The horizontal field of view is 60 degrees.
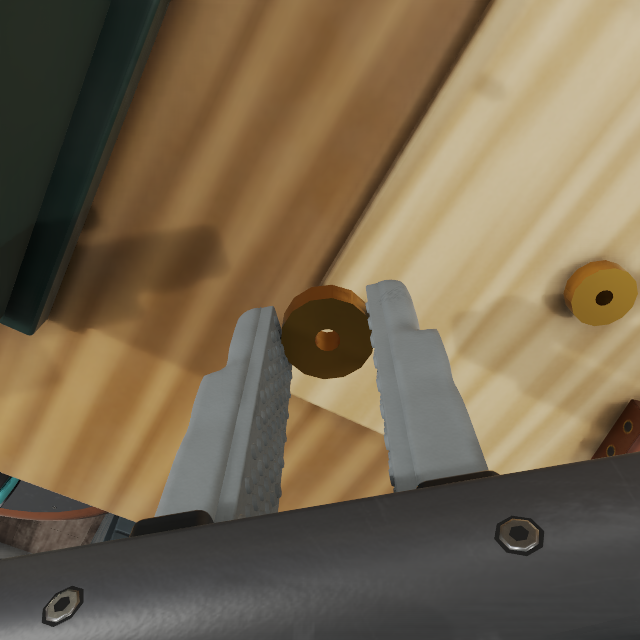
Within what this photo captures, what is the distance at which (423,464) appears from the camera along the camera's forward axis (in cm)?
8.4

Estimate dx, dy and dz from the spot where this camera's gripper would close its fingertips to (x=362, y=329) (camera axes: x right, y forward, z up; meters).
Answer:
(0.009, -0.009, -0.001)

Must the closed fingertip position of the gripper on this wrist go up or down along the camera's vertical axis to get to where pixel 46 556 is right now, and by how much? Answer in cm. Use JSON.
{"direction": "down", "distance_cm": 2.8}

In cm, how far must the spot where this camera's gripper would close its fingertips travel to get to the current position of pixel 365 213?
7.2

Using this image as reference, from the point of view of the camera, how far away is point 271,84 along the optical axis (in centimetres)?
19.4

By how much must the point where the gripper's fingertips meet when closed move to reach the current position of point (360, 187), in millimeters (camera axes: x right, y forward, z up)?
(13, 59, 52)

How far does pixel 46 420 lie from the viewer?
26.7 centimetres

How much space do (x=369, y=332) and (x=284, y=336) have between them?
0.02 m

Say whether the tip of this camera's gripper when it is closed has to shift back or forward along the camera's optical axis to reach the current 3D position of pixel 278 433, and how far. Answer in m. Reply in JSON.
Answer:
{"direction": "back", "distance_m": 0.028}

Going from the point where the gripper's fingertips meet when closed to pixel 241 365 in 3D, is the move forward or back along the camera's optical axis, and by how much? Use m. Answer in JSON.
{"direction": "back", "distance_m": 0.029}

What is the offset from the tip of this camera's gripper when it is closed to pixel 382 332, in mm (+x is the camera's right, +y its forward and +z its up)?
(12, -30, -1)

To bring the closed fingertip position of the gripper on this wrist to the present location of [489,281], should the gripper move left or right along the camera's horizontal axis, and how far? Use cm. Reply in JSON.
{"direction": "right", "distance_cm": 6.6}

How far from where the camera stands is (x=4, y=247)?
18.2 centimetres

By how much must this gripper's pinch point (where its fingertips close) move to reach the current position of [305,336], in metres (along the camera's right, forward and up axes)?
(-0.006, -0.007, -0.003)

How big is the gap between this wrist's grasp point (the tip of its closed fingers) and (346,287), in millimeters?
72

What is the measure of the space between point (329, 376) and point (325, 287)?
0.03m

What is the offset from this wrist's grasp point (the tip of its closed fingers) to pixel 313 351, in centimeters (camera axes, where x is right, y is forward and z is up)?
(-0.4, -0.5, -0.7)

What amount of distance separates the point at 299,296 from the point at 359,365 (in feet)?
0.08

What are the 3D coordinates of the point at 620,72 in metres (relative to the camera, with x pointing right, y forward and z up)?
(0.100, 0.184, 0.082)

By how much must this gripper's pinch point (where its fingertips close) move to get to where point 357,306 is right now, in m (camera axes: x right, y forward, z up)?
(0.008, -0.011, 0.005)
